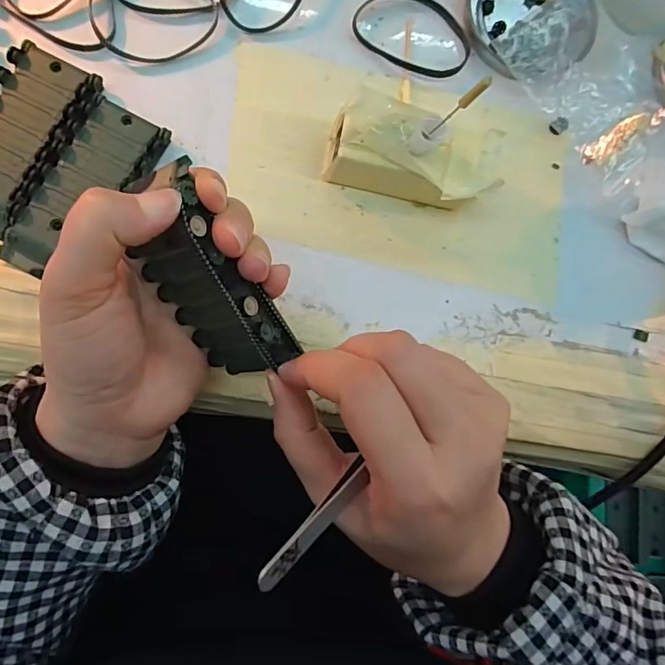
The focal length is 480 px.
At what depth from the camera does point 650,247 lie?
30.3cm

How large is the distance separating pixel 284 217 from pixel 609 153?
0.20 metres

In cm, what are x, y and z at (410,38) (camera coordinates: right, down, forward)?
(4.4, -17.3, 28.0)

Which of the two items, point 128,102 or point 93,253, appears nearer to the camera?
point 93,253

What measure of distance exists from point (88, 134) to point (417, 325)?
7.84 inches

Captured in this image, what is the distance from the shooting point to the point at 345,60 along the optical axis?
10.77 inches

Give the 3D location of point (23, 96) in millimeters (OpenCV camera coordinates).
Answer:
(-157, -120, 219)

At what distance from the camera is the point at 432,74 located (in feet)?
0.91

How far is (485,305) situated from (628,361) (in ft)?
0.29

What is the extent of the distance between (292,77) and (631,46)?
20.5cm

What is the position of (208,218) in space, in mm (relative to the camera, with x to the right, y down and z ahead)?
(-47, -43, 173)

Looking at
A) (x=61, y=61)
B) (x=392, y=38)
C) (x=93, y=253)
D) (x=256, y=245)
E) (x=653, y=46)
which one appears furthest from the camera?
(x=653, y=46)

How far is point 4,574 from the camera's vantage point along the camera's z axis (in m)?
0.20

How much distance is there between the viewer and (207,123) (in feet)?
0.83

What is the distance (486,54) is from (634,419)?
0.733ft

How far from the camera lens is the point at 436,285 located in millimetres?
275

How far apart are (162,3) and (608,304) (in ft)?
1.01

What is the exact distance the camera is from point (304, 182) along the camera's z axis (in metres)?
0.26

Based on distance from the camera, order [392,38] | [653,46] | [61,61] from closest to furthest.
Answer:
[61,61] → [392,38] → [653,46]

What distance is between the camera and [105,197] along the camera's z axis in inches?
5.71

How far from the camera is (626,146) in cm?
30.1

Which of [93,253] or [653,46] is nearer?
[93,253]
